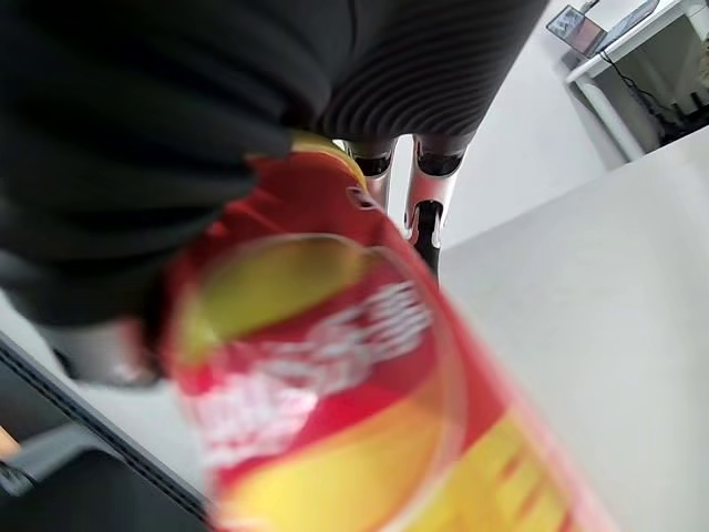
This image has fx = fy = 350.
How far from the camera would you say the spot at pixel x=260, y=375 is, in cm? approx. 6.3 cm
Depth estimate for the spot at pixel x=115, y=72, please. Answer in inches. approx. 1.7 in
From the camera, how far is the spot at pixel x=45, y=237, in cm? approx. 5.2 cm
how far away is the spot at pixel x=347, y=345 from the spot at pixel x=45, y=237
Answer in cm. approx. 5.0 cm
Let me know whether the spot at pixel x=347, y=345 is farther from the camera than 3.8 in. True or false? false
